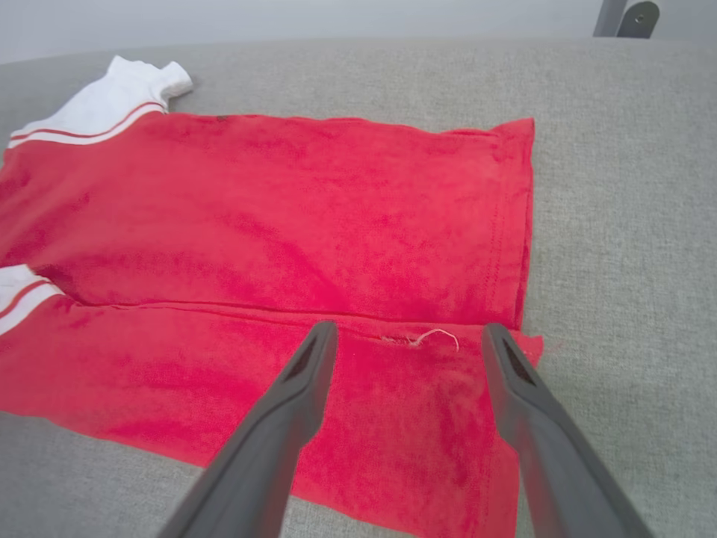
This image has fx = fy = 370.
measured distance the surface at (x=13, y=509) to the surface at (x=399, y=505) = 232 millimeters
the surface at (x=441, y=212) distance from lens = 221 millimeters
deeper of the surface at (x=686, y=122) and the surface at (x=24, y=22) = The surface at (x=24, y=22)
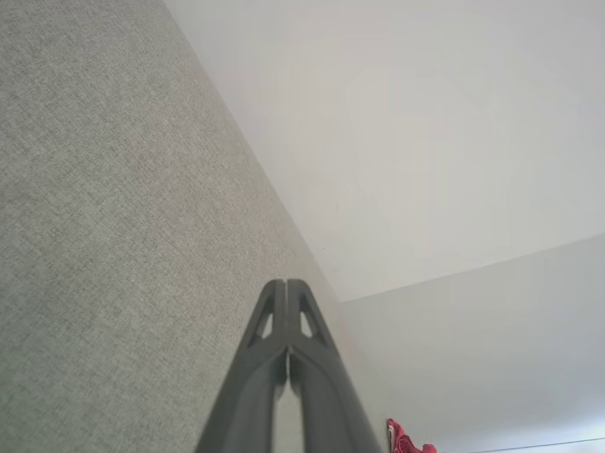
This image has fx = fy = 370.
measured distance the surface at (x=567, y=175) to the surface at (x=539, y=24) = 242 millimeters
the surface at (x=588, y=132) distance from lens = 512 millimeters
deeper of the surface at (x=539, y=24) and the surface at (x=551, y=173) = The surface at (x=551, y=173)
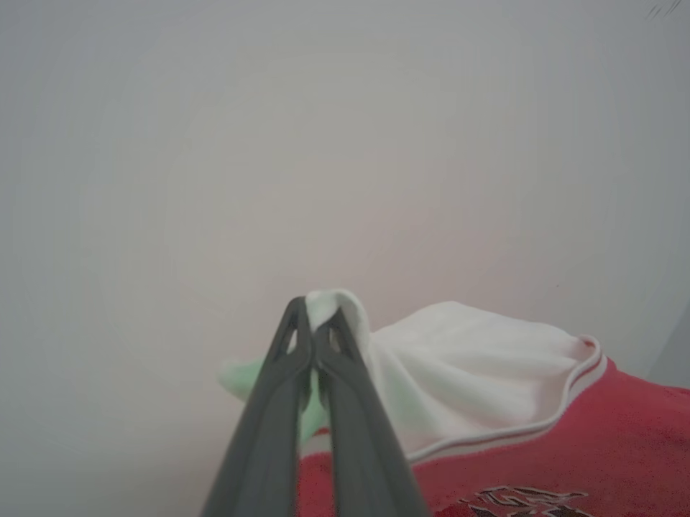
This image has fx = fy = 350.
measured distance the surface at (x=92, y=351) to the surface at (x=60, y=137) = 170 millimeters
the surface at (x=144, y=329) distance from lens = 278 millimeters
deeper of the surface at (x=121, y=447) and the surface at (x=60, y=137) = The surface at (x=121, y=447)
